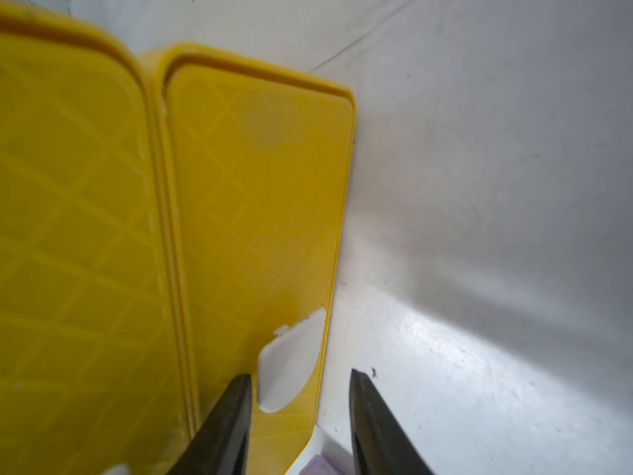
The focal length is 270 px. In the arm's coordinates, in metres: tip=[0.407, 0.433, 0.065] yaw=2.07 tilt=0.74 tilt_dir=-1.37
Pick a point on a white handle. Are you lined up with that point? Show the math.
White handle: pixel (290, 362)
Going straight down, the gripper lands at: (363, 332)
Error right in the image ~ -0.014 m
Error up in the image ~ -0.003 m
Image right, in the arm's axes = (cos(yaw), sin(yaw)) = (cos(2.07), sin(2.07)) = (-0.479, 0.878)
Image up, in the arm's axes = (-sin(yaw), cos(yaw)) = (-0.878, -0.479)
Move = error right * image right + error up * image up = -0.014 * (-0.479, 0.878) + (-0.003) * (-0.878, -0.479) = (0.009, -0.011) m
New position = tip + move = (0.407, 0.433) + (0.009, -0.011) = (0.416, 0.422) m
Length of the move = sqrt(0.009**2 + (-0.011)**2) = 0.014 m
Lined up (within 0.02 m)? 0.014 < 0.02, so yes
